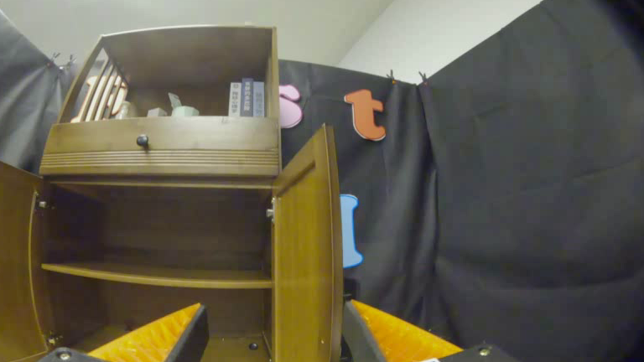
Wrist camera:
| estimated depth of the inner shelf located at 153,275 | 0.460 m |
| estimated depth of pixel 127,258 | 0.639 m |
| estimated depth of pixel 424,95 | 1.359 m |
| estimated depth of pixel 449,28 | 1.271 m |
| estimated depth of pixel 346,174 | 1.058 m |
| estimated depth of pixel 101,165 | 0.411 m |
